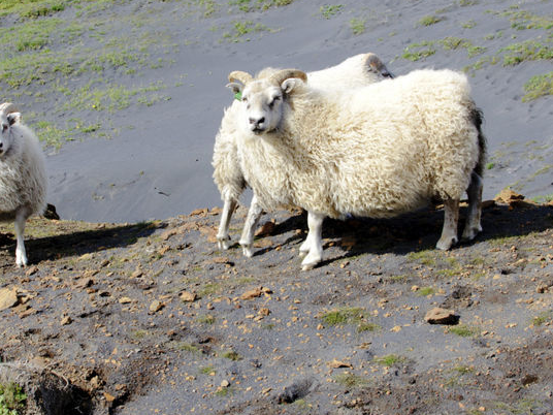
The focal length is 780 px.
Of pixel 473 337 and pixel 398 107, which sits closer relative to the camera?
pixel 473 337

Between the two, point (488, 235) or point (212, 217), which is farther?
point (212, 217)

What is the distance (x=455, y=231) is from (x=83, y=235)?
6791 mm

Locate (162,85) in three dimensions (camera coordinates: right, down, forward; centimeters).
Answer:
(-439, -471, 2995)

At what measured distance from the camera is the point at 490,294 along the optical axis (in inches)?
324

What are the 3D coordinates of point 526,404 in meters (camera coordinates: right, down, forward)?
(1.86, 1.47, 6.05)

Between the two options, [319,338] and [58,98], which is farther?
[58,98]

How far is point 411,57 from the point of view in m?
26.4

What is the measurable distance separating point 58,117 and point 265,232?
19.0 m

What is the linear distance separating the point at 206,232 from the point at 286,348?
448 cm

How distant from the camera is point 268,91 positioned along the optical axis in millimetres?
9745

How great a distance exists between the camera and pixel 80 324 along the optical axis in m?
8.75

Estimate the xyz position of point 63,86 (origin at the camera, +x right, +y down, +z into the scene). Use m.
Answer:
(-8.74, -4.99, 31.58)

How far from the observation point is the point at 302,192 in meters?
9.92

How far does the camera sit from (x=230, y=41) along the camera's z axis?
34064 mm

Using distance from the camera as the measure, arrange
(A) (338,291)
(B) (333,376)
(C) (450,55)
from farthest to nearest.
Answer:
(C) (450,55)
(A) (338,291)
(B) (333,376)

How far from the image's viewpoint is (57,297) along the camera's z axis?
9754 mm

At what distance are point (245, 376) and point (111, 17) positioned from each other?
37.9m

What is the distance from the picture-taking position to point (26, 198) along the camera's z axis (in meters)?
11.9

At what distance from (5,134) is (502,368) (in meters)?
7.87

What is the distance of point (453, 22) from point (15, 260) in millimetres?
20945

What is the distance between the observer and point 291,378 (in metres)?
7.21

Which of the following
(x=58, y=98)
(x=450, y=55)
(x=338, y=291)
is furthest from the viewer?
(x=58, y=98)
